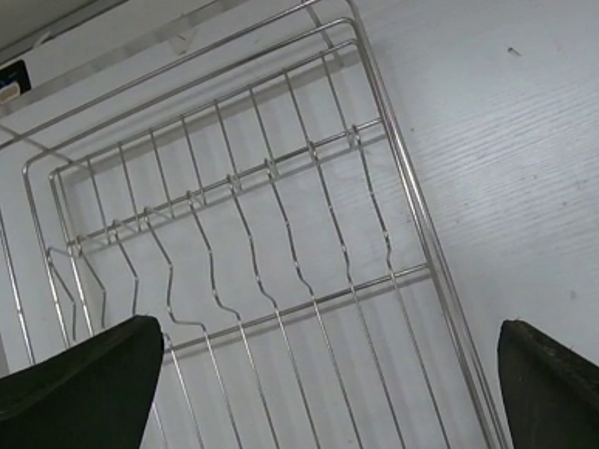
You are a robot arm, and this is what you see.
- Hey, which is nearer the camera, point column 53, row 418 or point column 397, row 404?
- Point column 53, row 418.
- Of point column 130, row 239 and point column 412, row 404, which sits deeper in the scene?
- Point column 130, row 239.
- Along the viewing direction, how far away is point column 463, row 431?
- Approx. 41.4 cm.
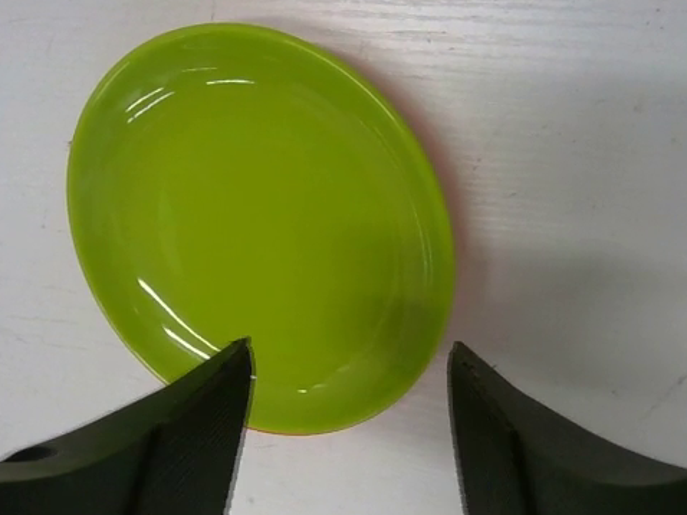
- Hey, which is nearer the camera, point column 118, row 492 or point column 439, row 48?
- Point column 118, row 492.
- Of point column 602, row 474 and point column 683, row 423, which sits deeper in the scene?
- Point column 683, row 423.
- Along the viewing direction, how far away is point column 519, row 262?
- Approx. 19.3 cm.
